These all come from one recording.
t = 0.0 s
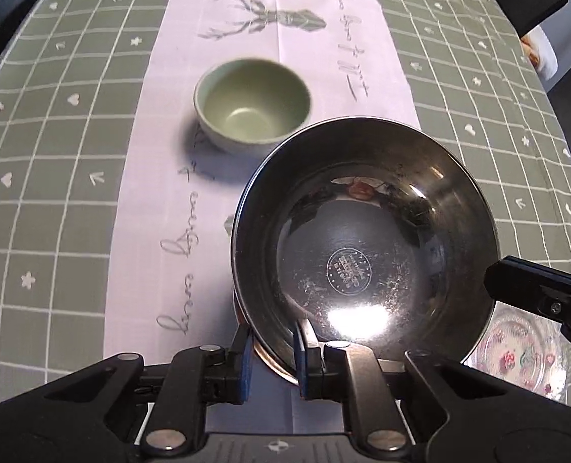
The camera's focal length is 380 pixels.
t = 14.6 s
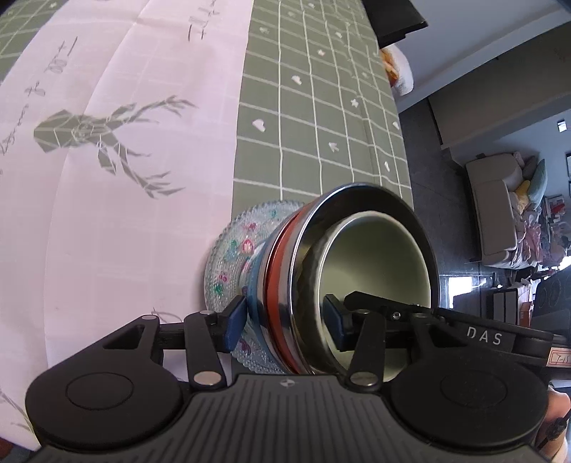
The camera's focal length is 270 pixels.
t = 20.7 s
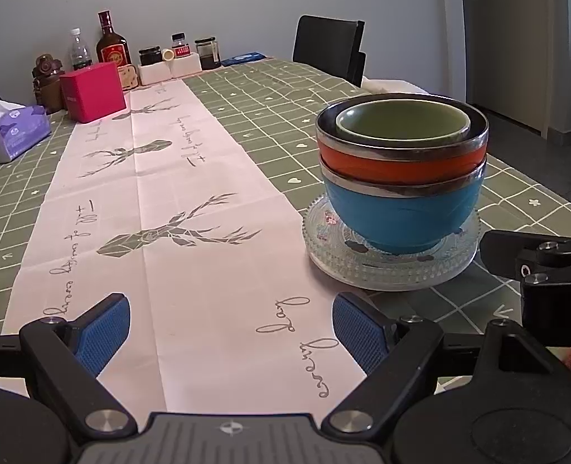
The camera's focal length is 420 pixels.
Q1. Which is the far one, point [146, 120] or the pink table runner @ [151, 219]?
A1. point [146, 120]

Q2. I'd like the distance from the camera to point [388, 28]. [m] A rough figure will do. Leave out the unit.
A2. 1.42

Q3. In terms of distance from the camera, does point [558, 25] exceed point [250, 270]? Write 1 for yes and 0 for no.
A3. 1

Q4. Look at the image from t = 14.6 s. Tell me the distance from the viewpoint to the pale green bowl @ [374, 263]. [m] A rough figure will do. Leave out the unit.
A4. 0.17

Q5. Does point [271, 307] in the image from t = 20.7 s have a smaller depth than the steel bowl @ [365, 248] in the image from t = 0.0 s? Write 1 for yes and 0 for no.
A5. 0

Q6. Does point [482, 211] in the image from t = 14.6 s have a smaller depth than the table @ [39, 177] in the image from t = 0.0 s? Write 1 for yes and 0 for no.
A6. 0

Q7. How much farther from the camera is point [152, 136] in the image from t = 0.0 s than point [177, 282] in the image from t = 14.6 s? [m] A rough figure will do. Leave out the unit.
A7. 0.13

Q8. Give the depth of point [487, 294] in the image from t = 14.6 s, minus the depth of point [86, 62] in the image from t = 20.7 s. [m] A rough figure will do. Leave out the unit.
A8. 1.07

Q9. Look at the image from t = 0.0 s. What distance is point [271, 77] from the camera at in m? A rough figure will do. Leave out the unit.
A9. 0.32

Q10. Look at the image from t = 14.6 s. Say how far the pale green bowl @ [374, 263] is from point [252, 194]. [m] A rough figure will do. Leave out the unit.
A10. 0.13

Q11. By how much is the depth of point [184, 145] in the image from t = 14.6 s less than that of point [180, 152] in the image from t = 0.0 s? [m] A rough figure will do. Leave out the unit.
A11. 0.11

